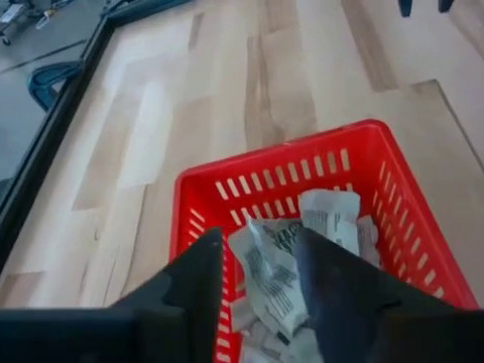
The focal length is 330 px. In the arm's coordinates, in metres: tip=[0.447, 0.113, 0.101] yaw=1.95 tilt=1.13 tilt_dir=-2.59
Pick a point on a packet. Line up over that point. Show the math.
Packet: pixel (270, 277)
Spot straight below the gripper: (297, 306)
Gap right in the image: about -0.011 m
Gap up in the image: about 0.014 m
Image right, in the arm's axes = (cos(yaw), sin(yaw)) = (cos(1.95), sin(1.95)) = (-0.370, 0.929)
Image up, in the arm's axes = (-sin(yaw), cos(yaw)) = (-0.929, -0.370)
Move = gap right * image right + gap up * image up = -0.011 * (-0.370, 0.929) + 0.014 * (-0.929, -0.370) = (-0.009, -0.015) m
Target = tip + move = (0.447, 0.113) + (-0.009, -0.015) = (0.438, 0.098) m
Distance to move = sqrt((-0.009)^2 + (-0.015)^2) = 0.017 m
Lined up already (within 0.02 m)? 0.017 < 0.02, so yes
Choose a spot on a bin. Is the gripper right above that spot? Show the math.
Bin: pixel (409, 211)
Spot straight below the gripper: (297, 306)
Gap right in the image: about 0.055 m
Gap up in the image: about 0.023 m
Image right, in the arm's axes = (cos(yaw), sin(yaw)) = (cos(1.95), sin(1.95)) = (-0.370, 0.929)
Image up, in the arm's axes = (-sin(yaw), cos(yaw)) = (-0.929, -0.370)
Move = gap right * image right + gap up * image up = 0.055 * (-0.370, 0.929) + 0.023 * (-0.929, -0.370) = (-0.042, 0.043) m
Target = tip + move = (0.447, 0.113) + (-0.042, 0.043) = (0.405, 0.156) m
Distance to move = sqrt((-0.042)^2 + 0.043^2) = 0.060 m
Lined up (within 0.02 m)? 0.060 >= 0.02, so no
